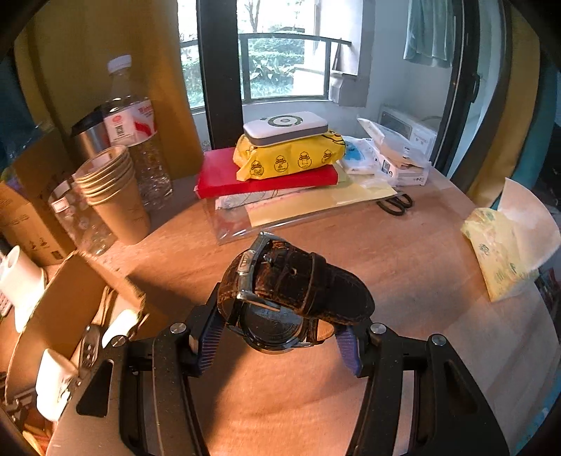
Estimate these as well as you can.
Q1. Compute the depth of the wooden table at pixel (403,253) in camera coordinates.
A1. Relative to the camera, the wooden table at pixel (403,253) sits at a depth of 214 mm.

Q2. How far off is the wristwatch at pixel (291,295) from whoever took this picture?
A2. From the lens, the wristwatch at pixel (291,295) is about 63 mm away.

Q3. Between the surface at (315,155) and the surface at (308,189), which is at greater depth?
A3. From the camera's viewpoint, the farther of the surface at (315,155) and the surface at (308,189) is the surface at (308,189).

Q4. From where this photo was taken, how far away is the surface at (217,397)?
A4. Looking through the camera, the surface at (217,397) is about 126 mm away.

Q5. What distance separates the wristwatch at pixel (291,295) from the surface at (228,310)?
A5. The vector from the wristwatch at pixel (291,295) to the surface at (228,310) has a length of 36 mm.

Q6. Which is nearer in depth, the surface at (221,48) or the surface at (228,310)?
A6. Of the surface at (228,310) and the surface at (221,48), the one nearer the lens is the surface at (228,310).

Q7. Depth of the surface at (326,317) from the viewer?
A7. The distance from the camera to the surface at (326,317) comes out to 67 mm.

